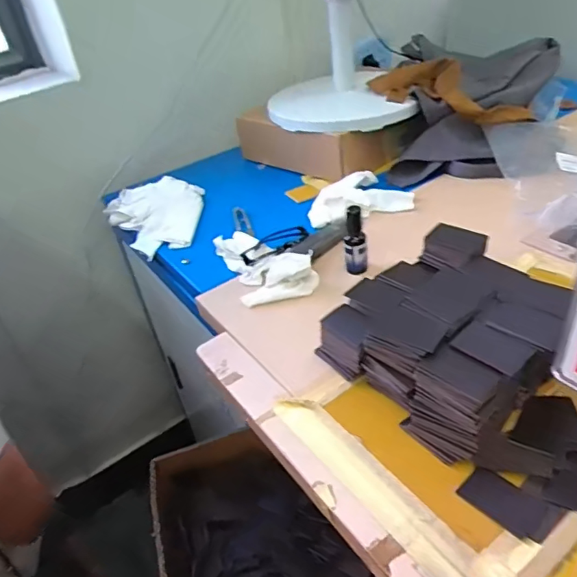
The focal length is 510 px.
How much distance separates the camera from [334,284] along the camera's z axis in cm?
65.1

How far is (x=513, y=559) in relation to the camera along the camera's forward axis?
34.9 centimetres

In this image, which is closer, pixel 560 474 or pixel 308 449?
pixel 560 474

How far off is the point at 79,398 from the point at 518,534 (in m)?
0.950

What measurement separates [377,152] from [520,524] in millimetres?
654

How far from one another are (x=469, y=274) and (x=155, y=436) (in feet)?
3.362

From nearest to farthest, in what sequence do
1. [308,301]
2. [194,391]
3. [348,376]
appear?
[348,376], [308,301], [194,391]

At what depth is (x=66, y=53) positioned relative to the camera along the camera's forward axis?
0.917 m

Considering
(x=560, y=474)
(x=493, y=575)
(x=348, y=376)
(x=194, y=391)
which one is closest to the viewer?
(x=493, y=575)

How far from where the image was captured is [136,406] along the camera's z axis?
1206 mm

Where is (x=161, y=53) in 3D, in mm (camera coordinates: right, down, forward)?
(-244, -451, 985)

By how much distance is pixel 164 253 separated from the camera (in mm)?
761

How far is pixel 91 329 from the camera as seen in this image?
40.26 inches

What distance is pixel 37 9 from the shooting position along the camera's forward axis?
0.957m

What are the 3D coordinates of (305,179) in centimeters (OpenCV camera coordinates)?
(3.0, -18.9, 88.6)

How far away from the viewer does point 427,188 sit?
2.610 feet

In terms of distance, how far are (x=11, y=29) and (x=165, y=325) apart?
0.642m

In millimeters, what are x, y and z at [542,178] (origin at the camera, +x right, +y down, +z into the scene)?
(377, -164, 763)

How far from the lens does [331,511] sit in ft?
1.328

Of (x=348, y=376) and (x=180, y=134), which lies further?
(x=180, y=134)

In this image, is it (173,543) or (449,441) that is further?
(173,543)

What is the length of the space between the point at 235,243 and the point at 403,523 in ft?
1.431

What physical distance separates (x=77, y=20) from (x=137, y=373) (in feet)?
2.345
